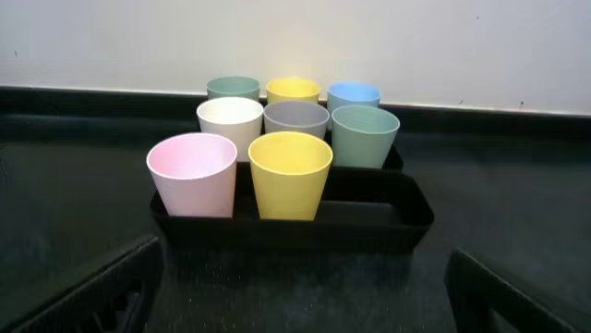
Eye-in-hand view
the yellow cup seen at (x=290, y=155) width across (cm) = 7
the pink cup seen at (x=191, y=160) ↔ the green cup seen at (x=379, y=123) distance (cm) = 23
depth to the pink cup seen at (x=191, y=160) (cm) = 30
